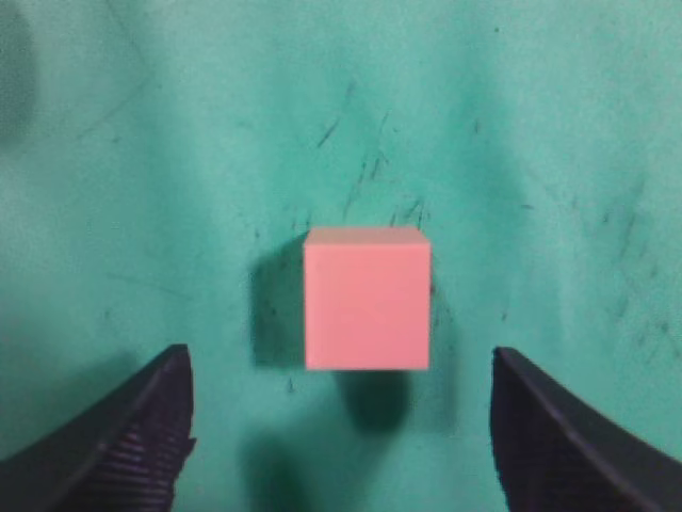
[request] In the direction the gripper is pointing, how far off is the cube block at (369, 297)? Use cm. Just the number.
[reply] 0.7
